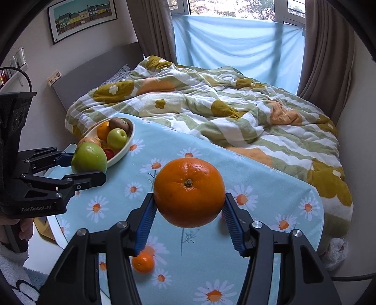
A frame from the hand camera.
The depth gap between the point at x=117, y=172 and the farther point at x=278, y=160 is 14.0 centimeters.
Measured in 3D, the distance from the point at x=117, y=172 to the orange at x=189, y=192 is 27.8 centimeters.
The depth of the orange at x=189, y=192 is 9.6 centimeters.
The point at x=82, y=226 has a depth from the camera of 23.2 centimeters.
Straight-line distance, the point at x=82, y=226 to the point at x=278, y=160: 62.5 centimeters.
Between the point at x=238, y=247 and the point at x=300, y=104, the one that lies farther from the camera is the point at x=300, y=104.
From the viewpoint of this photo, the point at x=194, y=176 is 10.1 centimeters away.
